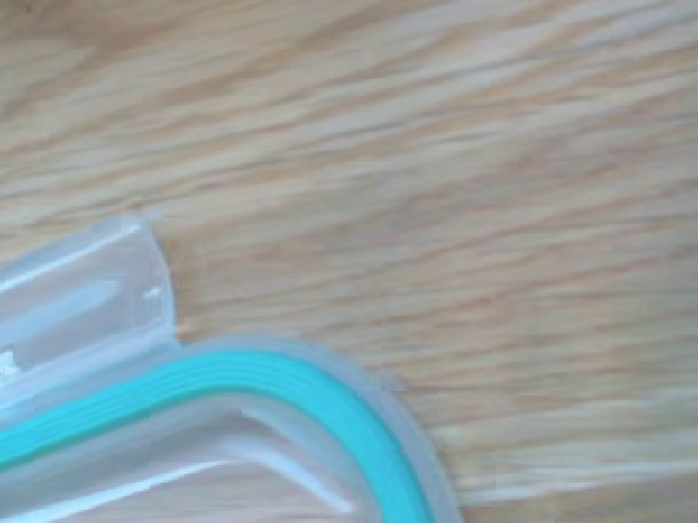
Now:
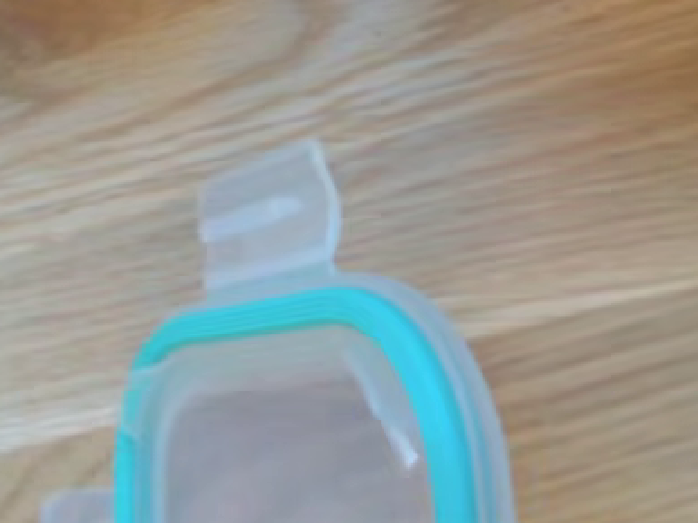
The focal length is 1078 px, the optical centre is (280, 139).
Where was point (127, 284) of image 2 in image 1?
[232, 319]
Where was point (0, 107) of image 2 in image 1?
[52, 55]
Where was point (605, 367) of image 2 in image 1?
out of view
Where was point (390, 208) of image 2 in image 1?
[662, 212]
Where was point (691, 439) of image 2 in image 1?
out of view
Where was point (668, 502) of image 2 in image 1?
out of view
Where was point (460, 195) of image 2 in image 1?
out of view
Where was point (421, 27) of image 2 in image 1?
out of view
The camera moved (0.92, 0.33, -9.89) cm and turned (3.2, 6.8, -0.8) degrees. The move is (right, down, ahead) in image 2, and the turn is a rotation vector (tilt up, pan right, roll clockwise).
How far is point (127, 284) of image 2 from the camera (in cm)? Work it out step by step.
In image 1: (232, 319)
Lens distortion: small
Without the rotation = (232, 319) rotated by (-3.2, -6.8, 0.8) degrees = (98, 383)
Parallax in y = 383 - 284 = 99 px
Pixels from centre = 383 - 139 = 244 px
Depth = (focal length × move down - pixels from centre × move ahead) / parallax = (1078 × 0.33 - 244 × (-9.89)) / 99 = (355.74 - (-2413.16)) / 99 = 2768.9 / 99 = 28.0 cm
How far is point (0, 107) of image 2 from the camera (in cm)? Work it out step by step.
In image 1: (52, 55)
Lens distortion: small
Without the rotation = (52, 55) rotated by (-3.2, -6.8, 0.8) degrees = (-84, 109)
Parallax in x = -84 - 0 = -84 px
Pixels from centre = -84 - 280 = -364 px
Depth = (focal length × move right - pixels from centre × move ahead) / parallax = (1078 × 0.92 - (-364) × (-9.89)) / (-84) = (991.76 - 3599.96) / (-84) = -2608.2 / (-84) = 31.0 cm
